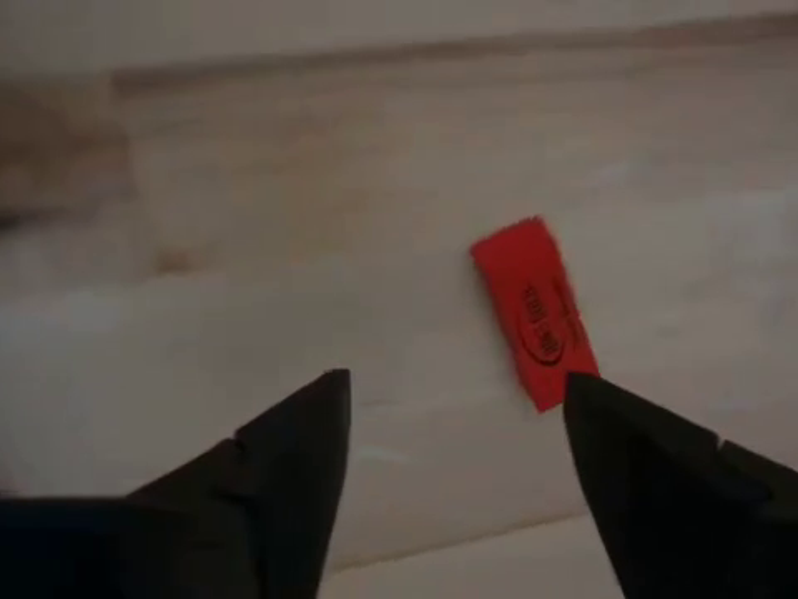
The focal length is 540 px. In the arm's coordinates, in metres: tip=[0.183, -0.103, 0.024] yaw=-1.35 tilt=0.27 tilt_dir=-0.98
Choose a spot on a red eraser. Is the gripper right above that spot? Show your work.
Red eraser: at (517, 255)
Spot straight below the gripper: (414, 335)
Error right in the picture ≈ 0.027 m
Error up in the picture ≈ 0.022 m
Picture right, in the arm's axes = (cos(yaw), sin(yaw)) = (cos(-1.35), sin(-1.35)) = (0.219, -0.976)
Picture up, in the arm's axes = (-sin(yaw), cos(yaw)) = (0.976, 0.219)
Move = error right · picture right + error up · picture up = 0.027 · (0.219, -0.976) + 0.022 · (0.976, 0.219) = (0.027, -0.022) m
New position = tip + move = (0.183, -0.103) + (0.027, -0.022) = (0.210, -0.125) m
Length of the move = √(0.027² + (-0.022)²) = 0.035 m
Lined up (within 0.02 m)? 0.035 ≥ 0.02, so no
